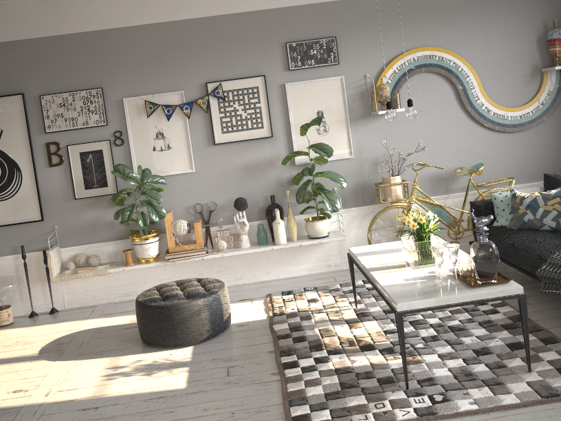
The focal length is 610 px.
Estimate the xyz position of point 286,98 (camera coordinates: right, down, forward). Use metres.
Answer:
(0.06, -1.09, 5.85)

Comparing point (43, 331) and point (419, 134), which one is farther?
point (419, 134)

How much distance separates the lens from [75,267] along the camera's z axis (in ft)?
19.3

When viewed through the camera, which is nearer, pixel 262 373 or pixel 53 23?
pixel 262 373

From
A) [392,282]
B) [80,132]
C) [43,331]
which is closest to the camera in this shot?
[392,282]

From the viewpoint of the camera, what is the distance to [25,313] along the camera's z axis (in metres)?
5.96

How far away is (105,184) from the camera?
5829 mm

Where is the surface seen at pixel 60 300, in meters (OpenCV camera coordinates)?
(-2.15, 0.88, 5.99)

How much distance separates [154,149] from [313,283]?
1.98 meters

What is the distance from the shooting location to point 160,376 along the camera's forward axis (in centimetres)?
412

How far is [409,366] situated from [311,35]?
3341 millimetres

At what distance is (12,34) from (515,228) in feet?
15.9

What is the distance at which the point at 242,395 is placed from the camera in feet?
12.1

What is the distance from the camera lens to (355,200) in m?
6.06

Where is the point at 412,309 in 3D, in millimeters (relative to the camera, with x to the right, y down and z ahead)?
(719, 535, 3407)

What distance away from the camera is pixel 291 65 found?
579 cm

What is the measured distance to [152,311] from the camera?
4.55m

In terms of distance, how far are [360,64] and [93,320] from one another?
345cm

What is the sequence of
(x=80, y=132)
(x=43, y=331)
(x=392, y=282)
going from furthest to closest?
(x=80, y=132), (x=43, y=331), (x=392, y=282)

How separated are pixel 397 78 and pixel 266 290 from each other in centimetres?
240

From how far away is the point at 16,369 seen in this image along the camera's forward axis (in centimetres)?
458

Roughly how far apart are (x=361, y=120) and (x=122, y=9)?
2.55 meters
